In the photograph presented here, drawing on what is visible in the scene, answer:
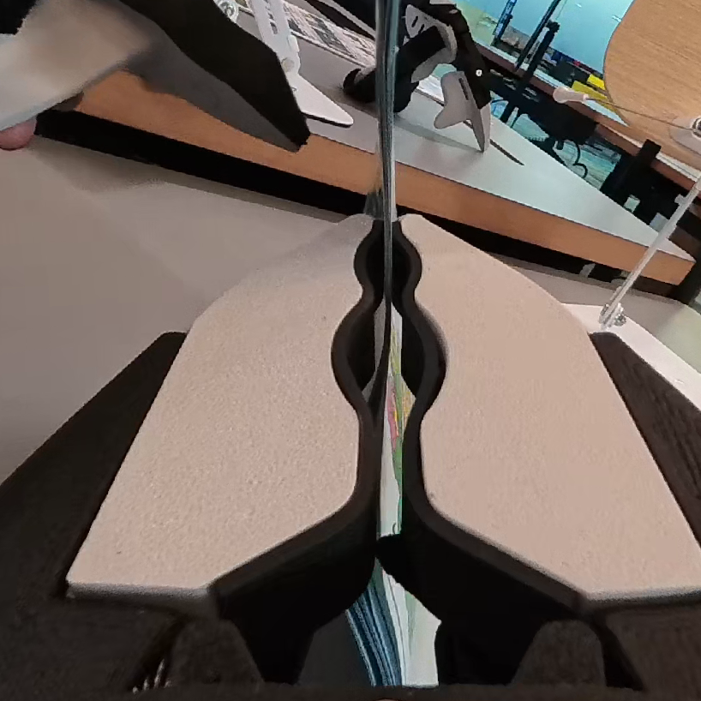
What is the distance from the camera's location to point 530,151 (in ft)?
2.740

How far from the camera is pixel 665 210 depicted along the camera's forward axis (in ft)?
6.874

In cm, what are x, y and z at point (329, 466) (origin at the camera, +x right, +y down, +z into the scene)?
(-0.2, 1.2, 7.9)

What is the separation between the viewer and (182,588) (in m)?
0.069

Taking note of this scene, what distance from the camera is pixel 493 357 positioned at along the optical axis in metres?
0.091

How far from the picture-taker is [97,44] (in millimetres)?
152

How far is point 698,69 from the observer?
0.391 meters

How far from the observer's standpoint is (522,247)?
632 millimetres

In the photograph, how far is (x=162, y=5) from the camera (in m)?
0.150

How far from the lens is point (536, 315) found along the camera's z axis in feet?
0.321
